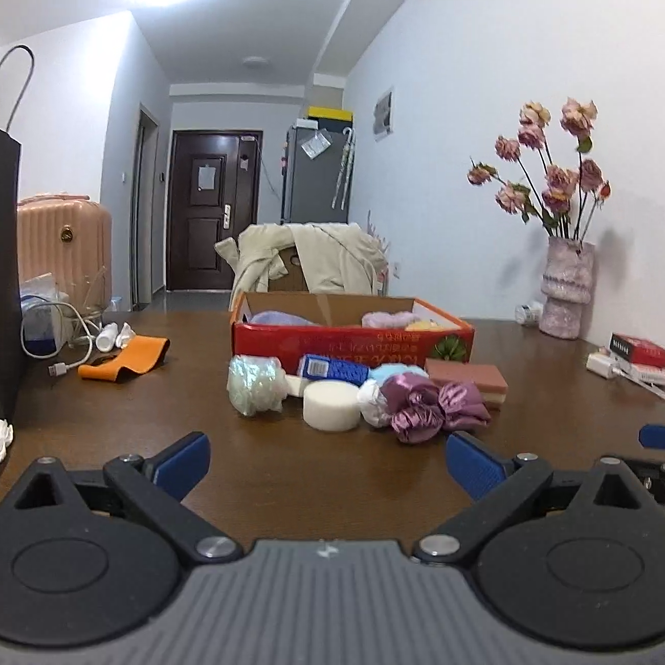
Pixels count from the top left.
Input: How wide should I open the fingers to get around the white sponge @ [329, 402]?
Output: ~5.3 centimetres.
Input: At what distance from the camera does the red box @ [340, 335] appear?
Output: ~46.1 centimetres.
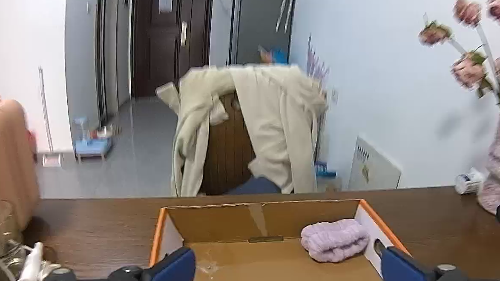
Input: How wide should I open the fingers to get around the lilac woven cloth pouch?
Output: ~6.5 centimetres.
Input: At what distance from the camera does the lilac woven cloth pouch appear?
Output: ~47.1 centimetres.
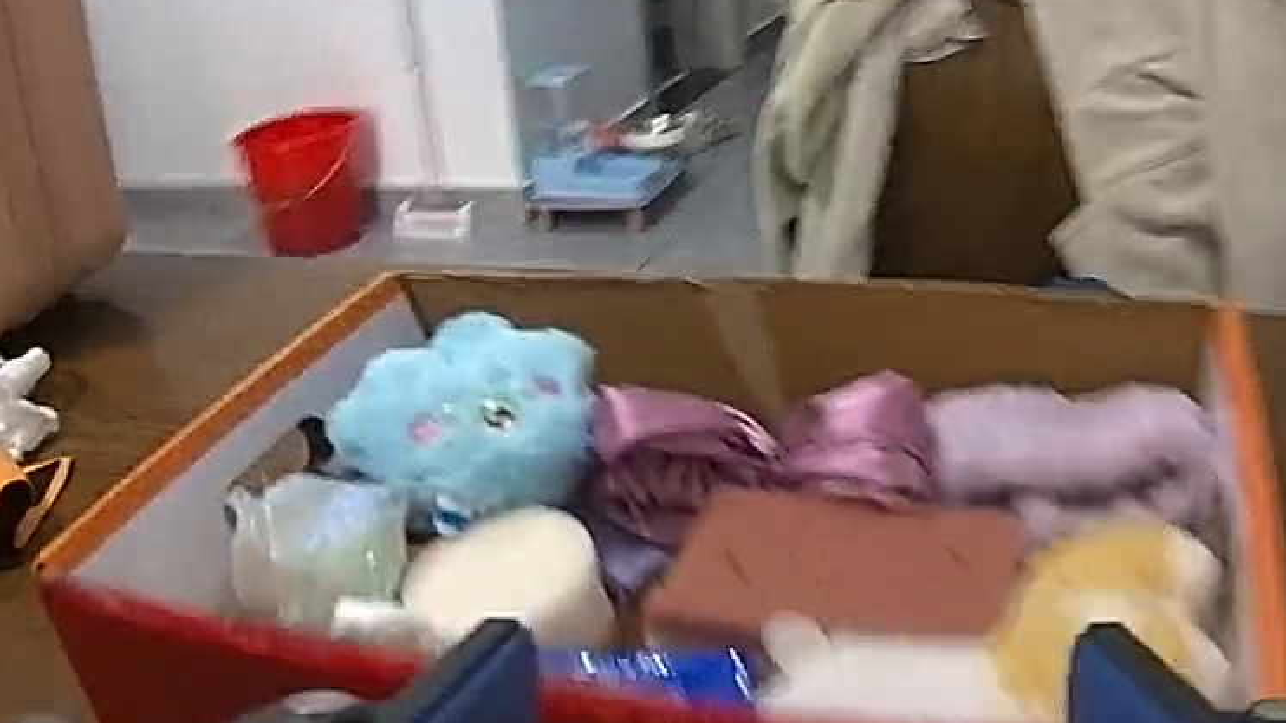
Input: How wide should I open the fingers to get around the blue plush?
Output: ~8.8 centimetres.
Input: At what distance from the camera does the pale pink fluffy cloth @ [1134, 449] appear?
Output: ~40.3 centimetres.
